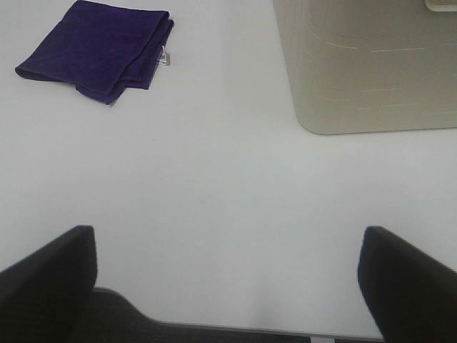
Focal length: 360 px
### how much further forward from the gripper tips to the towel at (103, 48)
402 mm

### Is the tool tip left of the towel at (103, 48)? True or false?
false

